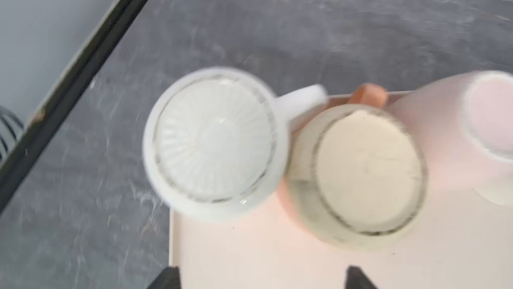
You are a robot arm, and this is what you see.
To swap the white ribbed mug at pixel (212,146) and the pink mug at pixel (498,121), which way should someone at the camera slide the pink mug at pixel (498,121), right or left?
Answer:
left
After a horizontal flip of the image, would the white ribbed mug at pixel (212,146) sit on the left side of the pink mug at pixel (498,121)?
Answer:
no
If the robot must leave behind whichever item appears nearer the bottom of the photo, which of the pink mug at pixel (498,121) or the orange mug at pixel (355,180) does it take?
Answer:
the pink mug
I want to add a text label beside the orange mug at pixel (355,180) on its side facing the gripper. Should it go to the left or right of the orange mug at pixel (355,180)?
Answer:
left
